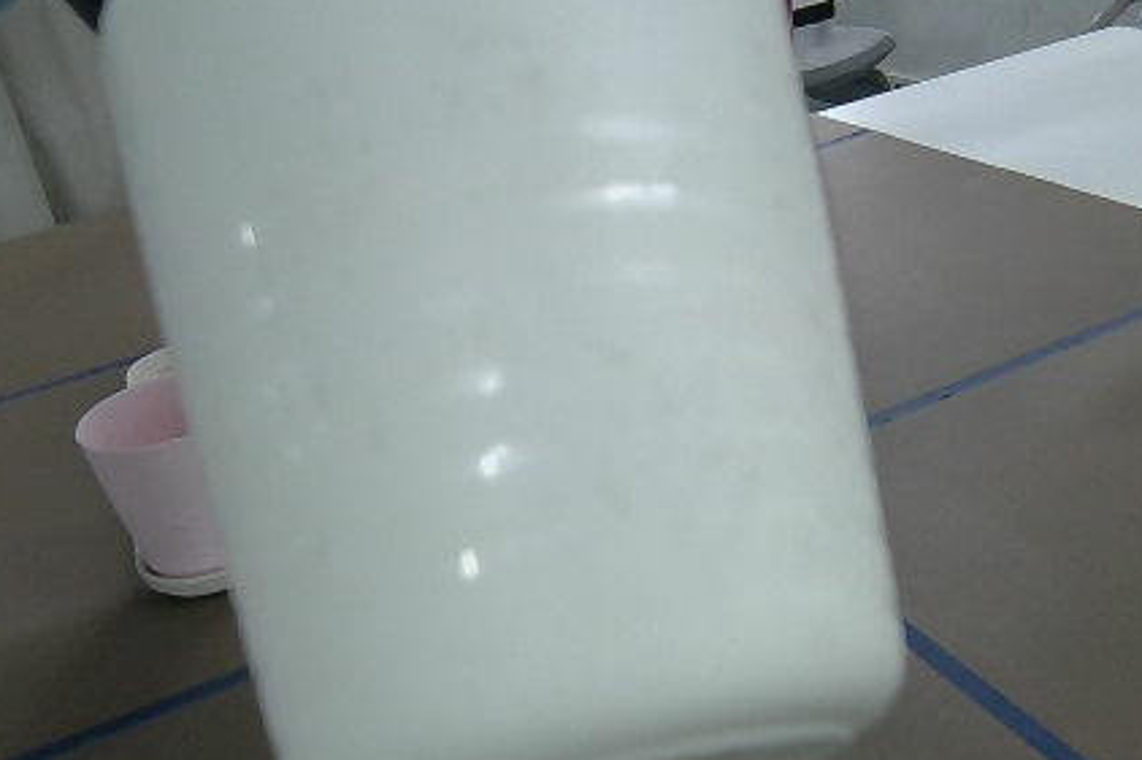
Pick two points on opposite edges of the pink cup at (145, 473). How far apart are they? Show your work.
Physical span ≈ 9.3 cm
Opposite edges: (120, 394), (179, 577)
Span in pixels = √((179 − 120)² + (577 − 394)²) = 192 px
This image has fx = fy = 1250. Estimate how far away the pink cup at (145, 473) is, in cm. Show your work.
Depth = focal length × physical span ÷ span in pixels = 1250 × 9.3 ÷ 192 = 60.5 cm
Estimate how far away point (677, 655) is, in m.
0.10
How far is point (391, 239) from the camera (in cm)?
10.9
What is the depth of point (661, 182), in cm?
11.4
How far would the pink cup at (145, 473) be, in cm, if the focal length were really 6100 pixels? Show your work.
Depth = focal length × physical span ÷ span in pixels = 6100 × 9.3 ÷ 192 = 295.5 cm
